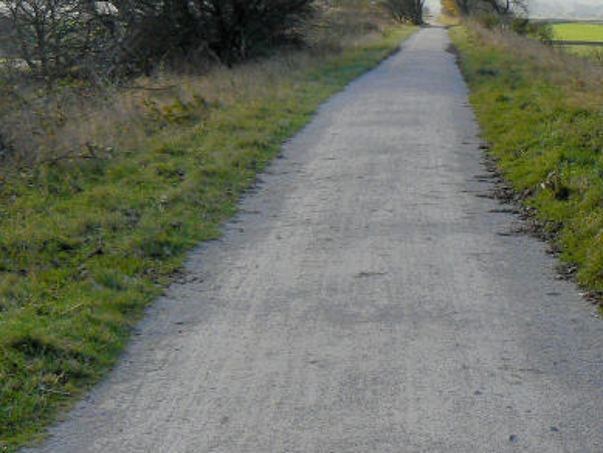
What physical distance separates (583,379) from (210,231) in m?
4.54

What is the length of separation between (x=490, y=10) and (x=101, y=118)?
160 ft

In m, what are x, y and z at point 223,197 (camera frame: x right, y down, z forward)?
(-0.88, -0.35, 9.86)

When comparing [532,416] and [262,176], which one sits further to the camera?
[262,176]

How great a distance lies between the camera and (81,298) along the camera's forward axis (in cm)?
646

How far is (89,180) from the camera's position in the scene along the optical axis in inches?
404

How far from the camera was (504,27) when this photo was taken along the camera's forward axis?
132ft

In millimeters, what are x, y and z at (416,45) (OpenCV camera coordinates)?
(5666, -8956, 39814)

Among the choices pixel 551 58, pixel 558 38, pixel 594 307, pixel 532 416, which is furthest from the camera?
pixel 558 38

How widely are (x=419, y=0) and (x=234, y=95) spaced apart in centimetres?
5700

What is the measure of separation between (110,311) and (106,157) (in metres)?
5.24

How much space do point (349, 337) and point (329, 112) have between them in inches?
464

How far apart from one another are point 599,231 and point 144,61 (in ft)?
60.9

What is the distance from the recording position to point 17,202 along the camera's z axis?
913 cm

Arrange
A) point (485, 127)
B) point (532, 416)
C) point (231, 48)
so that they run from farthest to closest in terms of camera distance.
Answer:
point (231, 48) → point (485, 127) → point (532, 416)

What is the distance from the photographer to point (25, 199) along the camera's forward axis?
929 cm

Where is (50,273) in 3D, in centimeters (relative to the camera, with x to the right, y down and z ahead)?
(-198, 37, 702)

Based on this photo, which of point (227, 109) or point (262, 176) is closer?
point (262, 176)

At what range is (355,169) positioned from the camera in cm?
1121

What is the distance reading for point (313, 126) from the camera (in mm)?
15256

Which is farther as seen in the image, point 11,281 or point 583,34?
point 583,34

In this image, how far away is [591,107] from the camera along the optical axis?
40.4 ft

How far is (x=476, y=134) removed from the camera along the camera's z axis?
14.0 metres
